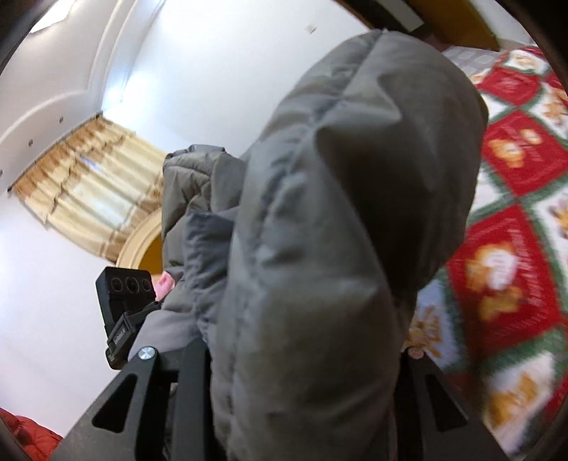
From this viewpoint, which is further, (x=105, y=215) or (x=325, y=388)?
(x=105, y=215)

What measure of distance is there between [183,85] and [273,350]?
2.802 meters

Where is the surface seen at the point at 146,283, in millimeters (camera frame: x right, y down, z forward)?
(-168, 53, 238)

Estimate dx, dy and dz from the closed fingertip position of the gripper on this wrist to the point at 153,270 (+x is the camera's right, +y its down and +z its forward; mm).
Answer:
(-1019, 193, 1436)

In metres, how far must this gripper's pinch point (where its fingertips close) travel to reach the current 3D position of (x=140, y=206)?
2.051

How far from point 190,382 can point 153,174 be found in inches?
91.52

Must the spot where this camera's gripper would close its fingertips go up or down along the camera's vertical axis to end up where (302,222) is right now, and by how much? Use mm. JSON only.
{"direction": "up", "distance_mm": 41}

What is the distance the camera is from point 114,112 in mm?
1804

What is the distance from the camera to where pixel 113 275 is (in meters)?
0.197

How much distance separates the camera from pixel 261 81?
5.908ft

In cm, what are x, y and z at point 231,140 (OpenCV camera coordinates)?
(-57.2, -123.3, 241.6)

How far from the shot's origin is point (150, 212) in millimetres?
1756

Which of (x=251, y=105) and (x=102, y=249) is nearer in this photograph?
(x=102, y=249)

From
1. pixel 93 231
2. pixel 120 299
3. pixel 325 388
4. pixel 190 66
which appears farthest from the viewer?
pixel 190 66

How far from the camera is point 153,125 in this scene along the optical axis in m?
2.167

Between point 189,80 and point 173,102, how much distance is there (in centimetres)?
36.8

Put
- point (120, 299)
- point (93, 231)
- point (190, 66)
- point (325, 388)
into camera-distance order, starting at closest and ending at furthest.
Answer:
point (325, 388) → point (120, 299) → point (93, 231) → point (190, 66)

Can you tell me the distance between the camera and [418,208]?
2.17 inches

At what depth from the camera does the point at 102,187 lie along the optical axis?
1475 mm

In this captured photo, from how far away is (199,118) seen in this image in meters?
2.210

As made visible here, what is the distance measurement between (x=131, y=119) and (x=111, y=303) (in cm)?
293.9

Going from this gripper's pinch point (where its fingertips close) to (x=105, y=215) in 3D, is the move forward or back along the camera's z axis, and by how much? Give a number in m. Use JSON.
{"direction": "forward", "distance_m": 1.318}

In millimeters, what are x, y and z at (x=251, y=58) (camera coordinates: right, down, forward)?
(-269, -1850, 1606)

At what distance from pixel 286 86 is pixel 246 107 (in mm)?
508

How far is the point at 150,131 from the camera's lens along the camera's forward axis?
6.904 feet

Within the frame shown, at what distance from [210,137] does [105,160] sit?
131.8 cm

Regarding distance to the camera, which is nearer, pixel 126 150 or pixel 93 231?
pixel 93 231
